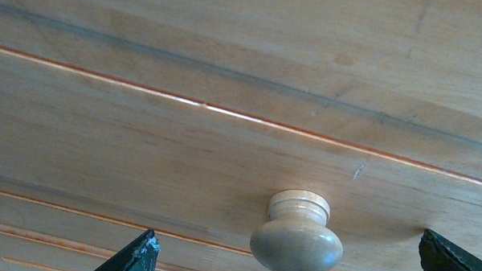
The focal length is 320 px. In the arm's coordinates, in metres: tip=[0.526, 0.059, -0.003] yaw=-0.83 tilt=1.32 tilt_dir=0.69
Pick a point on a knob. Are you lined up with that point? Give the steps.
Knob: pixel (296, 240)
Spot straight below the gripper: (282, 236)
Offset right in the image ≈ -0.002 m
Offset up in the image ≈ -0.012 m
Image right, in the arm's axes = (cos(yaw), sin(yaw)) = (cos(-0.83), sin(-0.83)) = (0.675, -0.738)
Image up, in the arm's axes = (-sin(yaw), cos(yaw)) = (0.738, 0.675)
Move = offset right × image right + offset up × image up = -0.002 × (0.675, -0.738) + (-0.012) × (0.738, 0.675) = (-0.010, -0.007) m
New position = tip + move = (0.526, 0.059) + (-0.010, -0.007) = (0.516, 0.052) m
Length of the move = √((-0.010)² + (-0.007)²) = 0.012 m
Lined up (within 0.02 m)? 0.012 < 0.02, so yes
